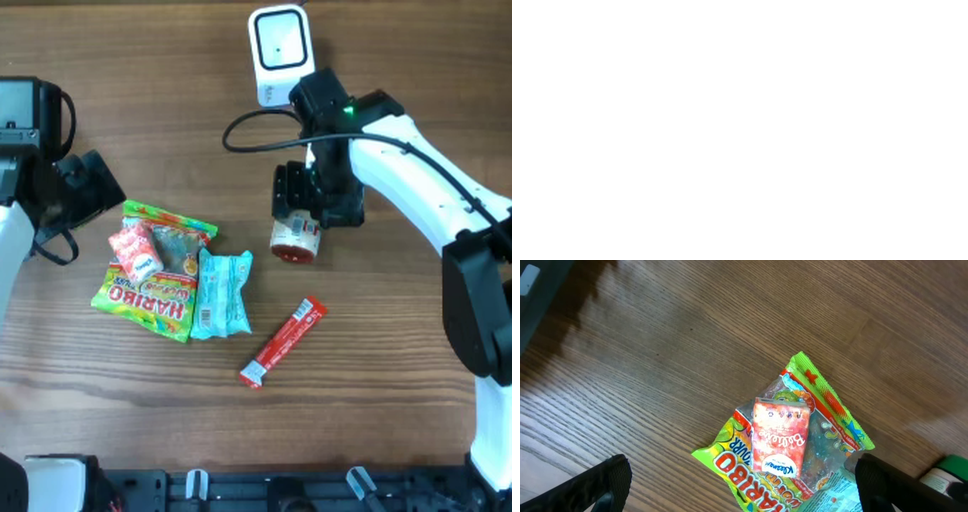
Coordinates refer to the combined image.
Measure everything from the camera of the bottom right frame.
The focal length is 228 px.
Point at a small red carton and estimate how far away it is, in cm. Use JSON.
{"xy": [780, 435], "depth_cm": 21.4}
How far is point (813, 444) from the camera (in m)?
0.241
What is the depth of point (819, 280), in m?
0.248
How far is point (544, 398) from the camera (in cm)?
24.6
